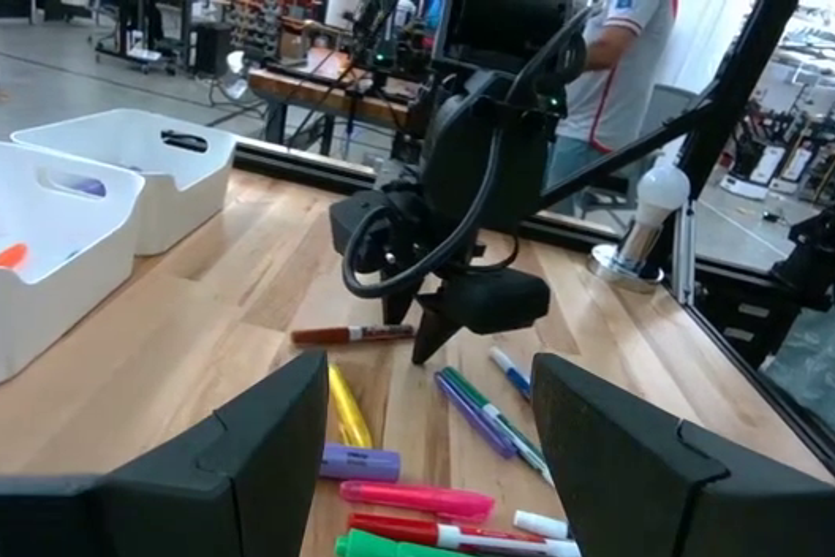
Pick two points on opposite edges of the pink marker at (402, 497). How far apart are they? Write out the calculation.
Actual span ≈ 8.6 cm
Opposite edges: (340, 489), (490, 509)
Span in pixels = sqrt((490 - 340)^2 + (509 - 489)^2) = 151 px
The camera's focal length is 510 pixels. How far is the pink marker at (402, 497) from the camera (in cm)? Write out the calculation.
Distance from the camera = focal length * actual span / span in pixels = 510 * 8.6 / 151 = 29.0 cm
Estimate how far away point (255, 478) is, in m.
0.062
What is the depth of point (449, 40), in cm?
30.4
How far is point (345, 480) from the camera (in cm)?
29.2
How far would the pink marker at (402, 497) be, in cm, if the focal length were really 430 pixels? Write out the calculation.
Distance from the camera = focal length * actual span / span in pixels = 430 * 8.6 / 151 = 24.5 cm
